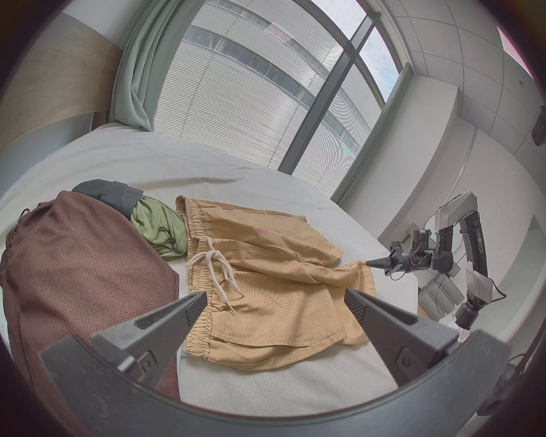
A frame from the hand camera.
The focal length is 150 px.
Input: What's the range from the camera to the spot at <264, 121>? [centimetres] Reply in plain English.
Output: 114.0cm.
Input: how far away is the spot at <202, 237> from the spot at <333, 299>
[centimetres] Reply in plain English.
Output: That's roughly 31.0cm.
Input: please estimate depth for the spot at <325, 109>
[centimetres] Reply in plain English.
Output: The camera is 120.8cm from the spot at <325, 109>.
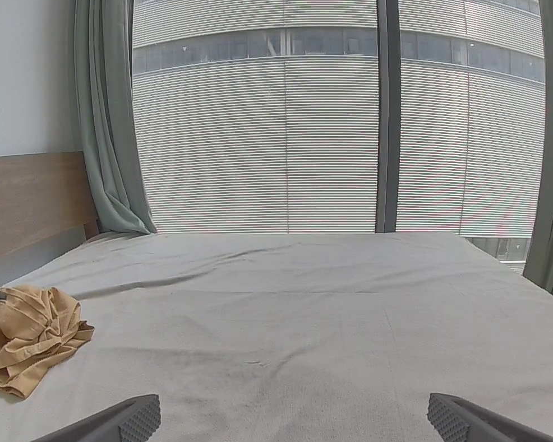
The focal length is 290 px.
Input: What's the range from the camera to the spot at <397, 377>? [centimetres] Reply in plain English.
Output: 42.5cm.
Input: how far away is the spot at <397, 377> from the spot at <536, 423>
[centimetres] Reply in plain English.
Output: That's roughly 24.1cm.
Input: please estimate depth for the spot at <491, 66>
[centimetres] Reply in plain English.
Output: The camera is 122.6cm from the spot at <491, 66>.
